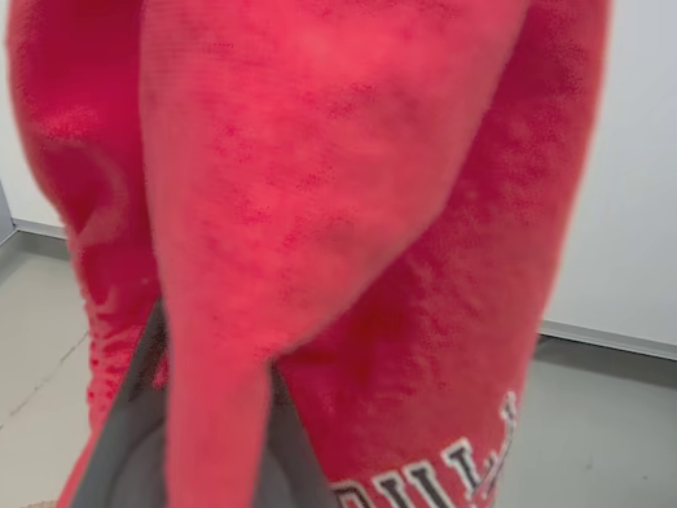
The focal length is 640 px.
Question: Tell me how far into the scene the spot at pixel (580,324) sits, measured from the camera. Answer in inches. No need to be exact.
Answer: 30 inches.

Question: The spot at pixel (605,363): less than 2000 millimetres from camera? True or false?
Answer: True.

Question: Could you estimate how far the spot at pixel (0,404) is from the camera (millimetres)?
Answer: 696 millimetres.

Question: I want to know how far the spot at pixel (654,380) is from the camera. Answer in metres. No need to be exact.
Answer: 0.81 metres.

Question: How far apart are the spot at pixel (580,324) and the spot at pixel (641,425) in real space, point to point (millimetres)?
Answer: 128 millimetres.

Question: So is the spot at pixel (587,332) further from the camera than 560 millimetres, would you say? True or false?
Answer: True.

